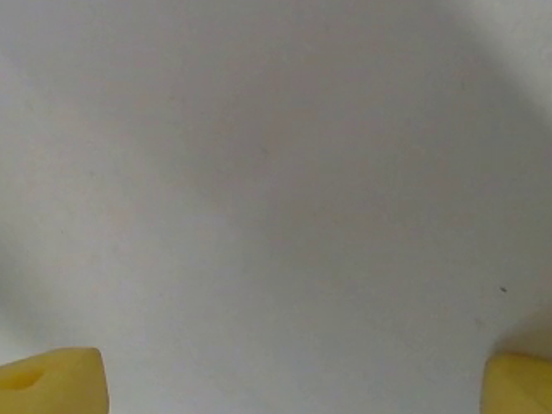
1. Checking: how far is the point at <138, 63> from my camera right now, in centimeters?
The point at <138, 63> sits about 9.7 centimeters away.
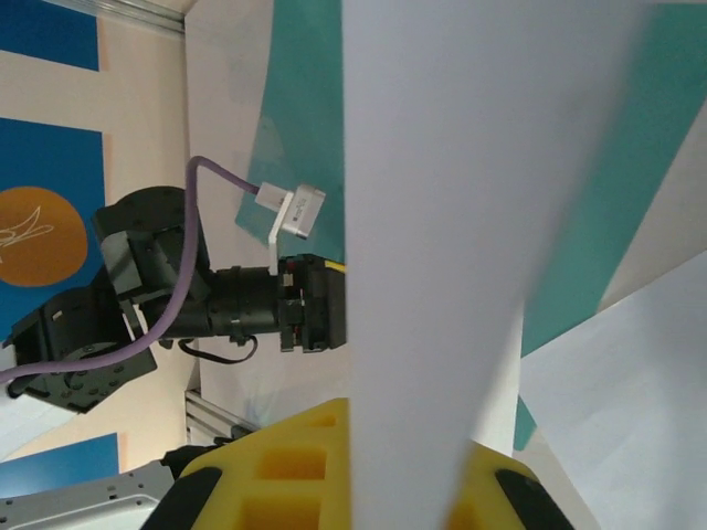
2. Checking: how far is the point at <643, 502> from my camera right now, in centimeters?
The point at <643, 502> sits about 26.4 centimeters away.
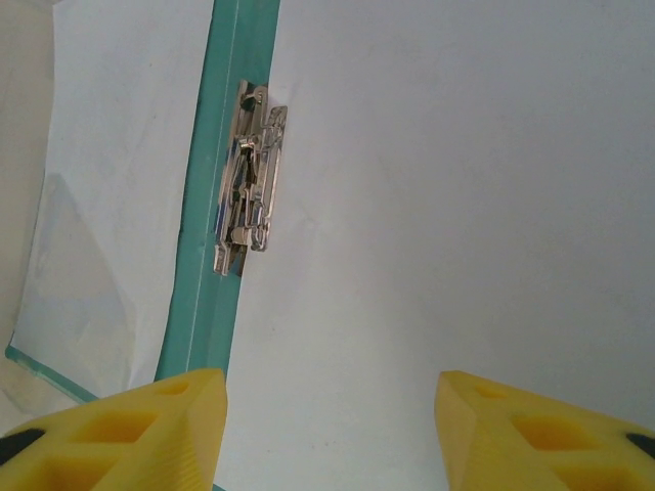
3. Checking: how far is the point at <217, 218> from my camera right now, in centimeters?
The point at <217, 218> sits about 21.0 centimeters away.
